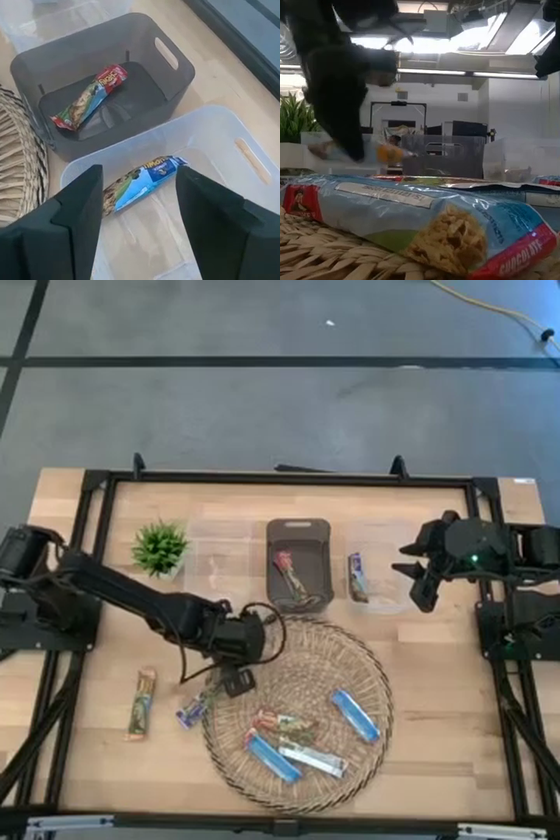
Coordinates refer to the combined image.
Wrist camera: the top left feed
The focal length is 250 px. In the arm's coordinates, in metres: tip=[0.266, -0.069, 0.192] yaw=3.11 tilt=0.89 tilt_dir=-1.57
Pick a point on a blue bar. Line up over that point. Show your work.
Blue bar: pixel (142, 178)
Going straight down, the gripper lands at: (129, 249)
Error right in the image ≈ 0.016 m
Error up in the image ≈ 0.074 m
Image right, in the arm's axes = (cos(yaw), sin(yaw)) = (cos(3.11), sin(3.11)) = (-1.000, 0.032)
Image up, in the arm's axes = (-sin(yaw), cos(yaw)) = (-0.032, -1.000)
Move = error right · image right + error up · image up = 0.016 · (-1.000, 0.032) + 0.074 · (-0.032, -1.000) = (-0.018, -0.073) m
New position = tip + move = (0.266, -0.069) + (-0.018, -0.073) = (0.248, -0.142) m
Distance to move = √((-0.018)² + (-0.073)²) = 0.075 m
Lined up before moving (within 0.02 m)? 0.075 ≥ 0.02, so no
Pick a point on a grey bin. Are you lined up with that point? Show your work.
Grey bin: pixel (177, 71)
Going straight down, the gripper lands at: (129, 249)
Error right in the image ≈ 0.066 m
Error up in the image ≈ 0.208 m
Image right, in the arm's axes = (cos(yaw), sin(yaw)) = (cos(3.11), sin(3.11)) = (-1.000, 0.032)
Image up, in the arm's axes = (-sin(yaw), cos(yaw)) = (-0.032, -1.000)
Move = error right · image right + error up · image up = 0.066 · (-1.000, 0.032) + 0.208 · (-0.032, -1.000) = (-0.073, -0.206) m
New position = tip + move = (0.266, -0.069) + (-0.073, -0.206) = (0.193, -0.275) m
Distance to move = √((-0.073)² + (-0.206)²) = 0.219 m
Lined up (within 0.02 m)? 0.219 ≥ 0.02, so no
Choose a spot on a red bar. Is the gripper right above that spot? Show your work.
Red bar: pixel (92, 95)
Going straight down, the gripper lands at: (129, 249)
Error right in the image ≈ -0.048 m
Error up in the image ≈ 0.195 m
Image right, in the arm's axes = (cos(yaw), sin(yaw)) = (cos(3.11), sin(3.11)) = (-1.000, 0.032)
Image up, in the arm's axes = (-sin(yaw), cos(yaw)) = (-0.032, -1.000)
Move = error right · image right + error up · image up = -0.048 · (-1.000, 0.032) + 0.195 · (-0.032, -1.000) = (0.042, -0.197) m
New position = tip + move = (0.266, -0.069) + (0.042, -0.197) = (0.308, -0.266) m
Distance to move = √(0.042² + (-0.197)²) = 0.201 m
Lined up (within 0.02 m)? 0.201 ≥ 0.02, so no
